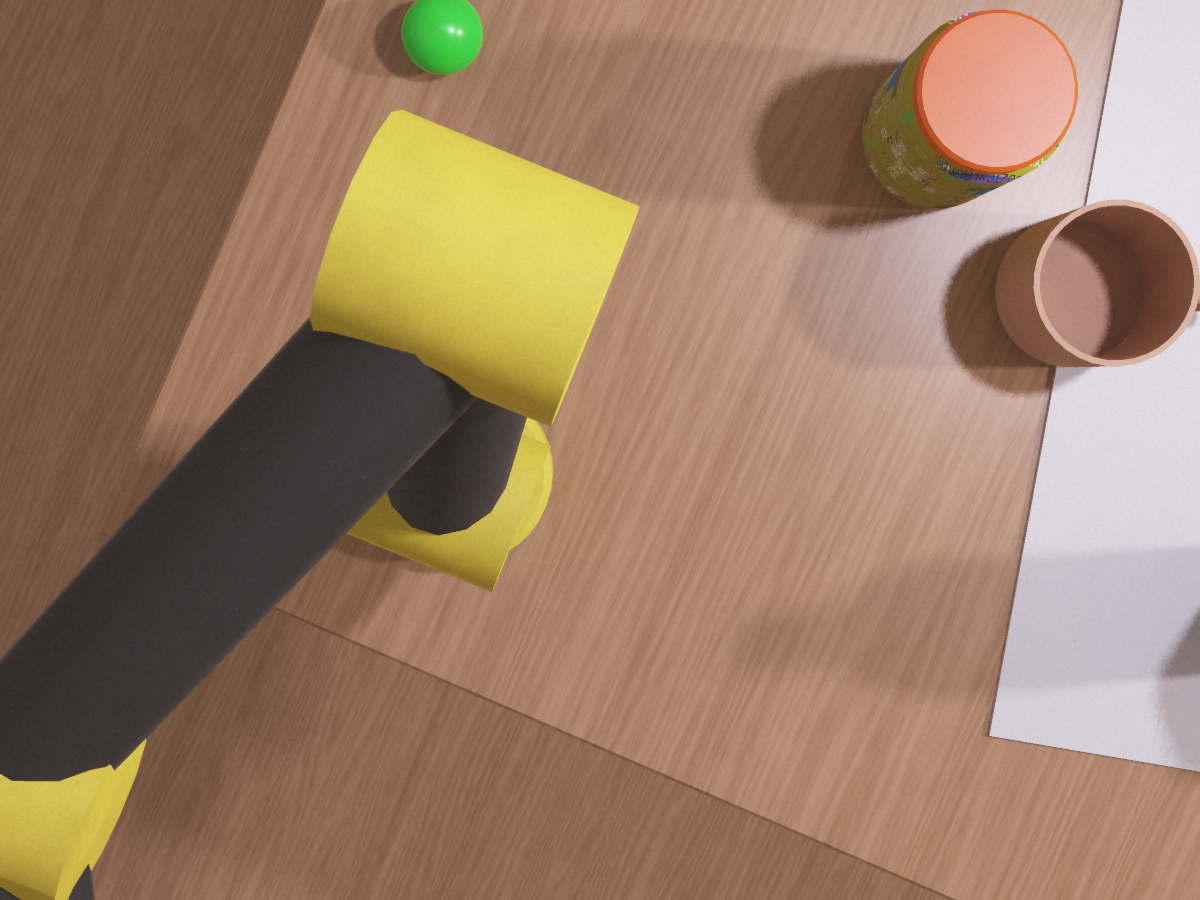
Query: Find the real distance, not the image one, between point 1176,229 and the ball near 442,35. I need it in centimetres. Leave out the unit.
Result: 38
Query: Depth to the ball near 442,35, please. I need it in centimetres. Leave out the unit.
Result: 89
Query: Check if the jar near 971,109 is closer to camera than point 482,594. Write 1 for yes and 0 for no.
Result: 1
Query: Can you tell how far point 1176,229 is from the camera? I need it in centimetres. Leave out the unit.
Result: 85
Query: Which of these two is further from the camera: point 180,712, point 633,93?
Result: point 180,712
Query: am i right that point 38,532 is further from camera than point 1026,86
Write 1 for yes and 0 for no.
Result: 1
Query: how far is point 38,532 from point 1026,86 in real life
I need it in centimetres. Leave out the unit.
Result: 119
